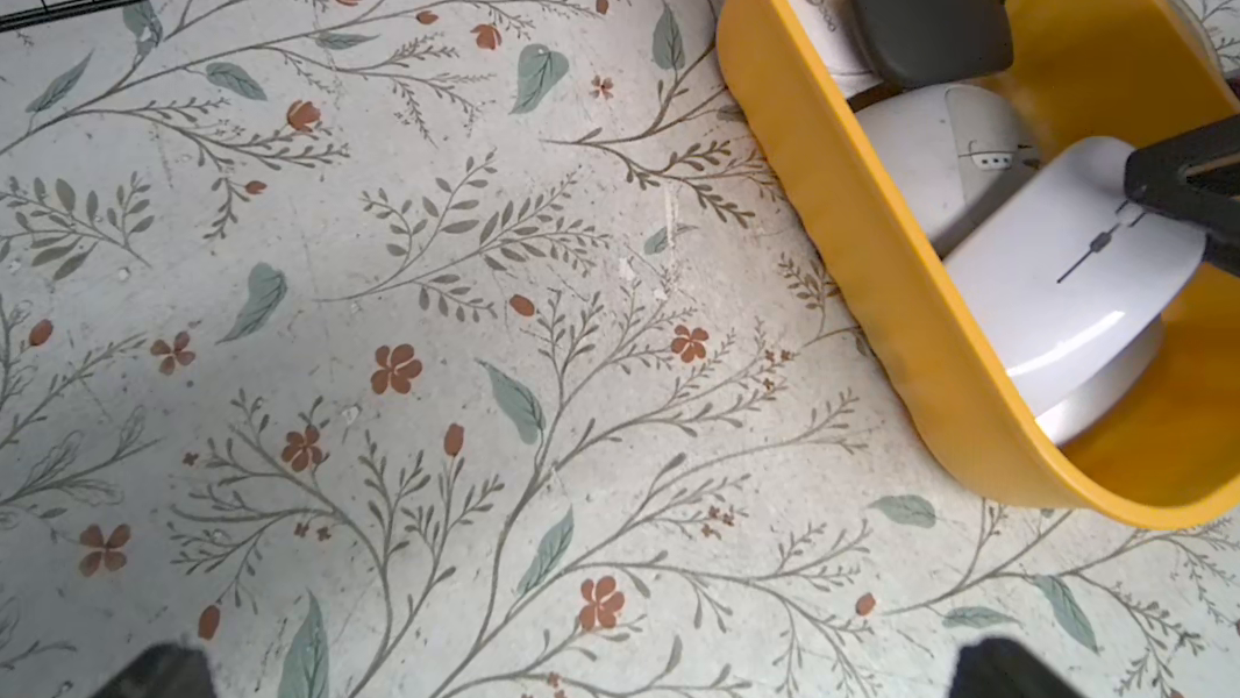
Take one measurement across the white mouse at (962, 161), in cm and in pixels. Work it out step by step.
Real size: about 4.9 cm
Edge pixels: (919, 89), (991, 209)
Apparent size = sqrt((991 - 919)^2 + (209 - 89)^2) = 140 px
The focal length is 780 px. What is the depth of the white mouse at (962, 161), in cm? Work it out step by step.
Depth = focal length * real size / apparent size = 780 * 4.9 / 140 = 27.3 cm
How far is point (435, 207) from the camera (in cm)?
28.1
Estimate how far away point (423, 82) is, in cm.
29.8
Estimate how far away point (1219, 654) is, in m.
0.286
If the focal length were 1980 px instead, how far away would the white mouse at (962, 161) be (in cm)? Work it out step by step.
Depth = focal length * real size / apparent size = 1980 * 4.9 / 140 = 69.3 cm
